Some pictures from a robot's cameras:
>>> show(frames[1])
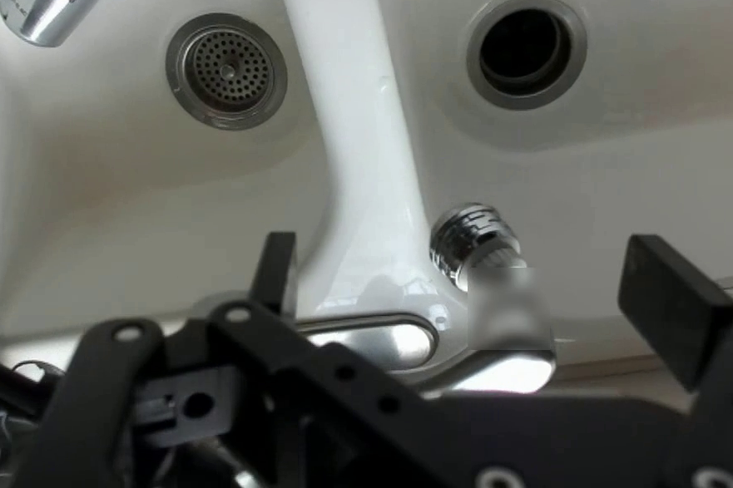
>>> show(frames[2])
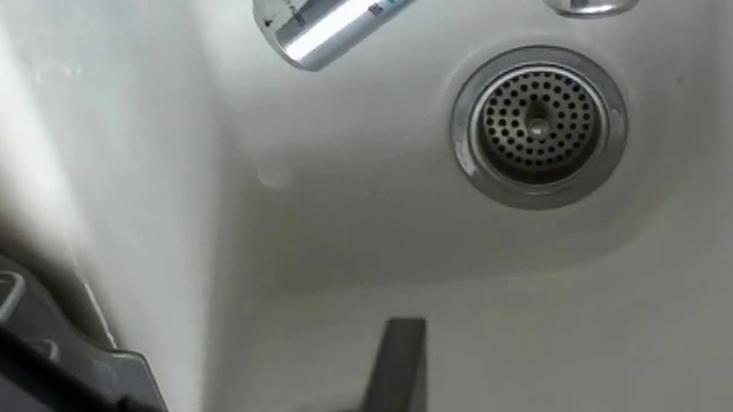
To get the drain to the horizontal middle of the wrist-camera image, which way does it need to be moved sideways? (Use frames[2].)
left
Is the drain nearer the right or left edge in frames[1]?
left
